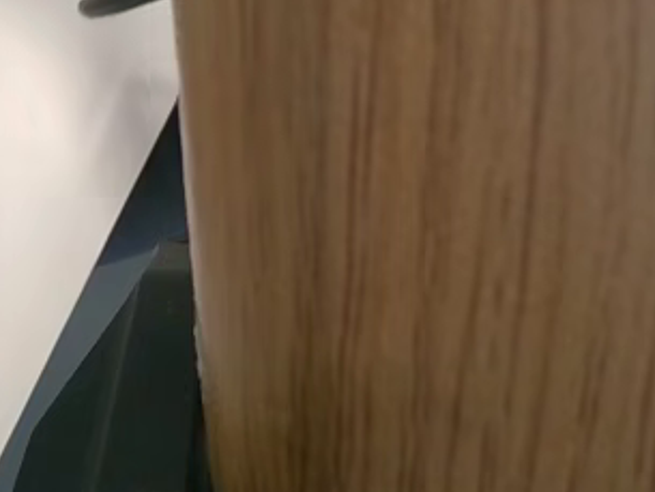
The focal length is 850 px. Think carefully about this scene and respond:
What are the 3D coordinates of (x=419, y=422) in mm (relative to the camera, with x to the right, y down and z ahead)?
(6, 12, 58)

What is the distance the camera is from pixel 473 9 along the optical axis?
0.050 meters

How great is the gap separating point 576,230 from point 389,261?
12 mm

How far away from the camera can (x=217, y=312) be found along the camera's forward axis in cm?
5.7

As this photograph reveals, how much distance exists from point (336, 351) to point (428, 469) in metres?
0.011

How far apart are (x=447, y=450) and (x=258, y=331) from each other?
15 mm

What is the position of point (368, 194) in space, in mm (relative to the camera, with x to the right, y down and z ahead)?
(3, -3, 53)

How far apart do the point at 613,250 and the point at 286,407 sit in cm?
2.4

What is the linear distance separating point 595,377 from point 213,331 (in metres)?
0.026

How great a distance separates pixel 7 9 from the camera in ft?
1.241

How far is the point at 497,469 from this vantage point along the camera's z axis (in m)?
0.059

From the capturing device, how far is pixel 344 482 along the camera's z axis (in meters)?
0.059

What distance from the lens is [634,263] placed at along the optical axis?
0.184ft

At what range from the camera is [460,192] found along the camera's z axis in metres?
0.053

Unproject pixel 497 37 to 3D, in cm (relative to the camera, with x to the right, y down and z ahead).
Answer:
(1.0, -1.3, 5.1)

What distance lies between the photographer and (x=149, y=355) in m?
0.070

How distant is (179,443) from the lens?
64 mm
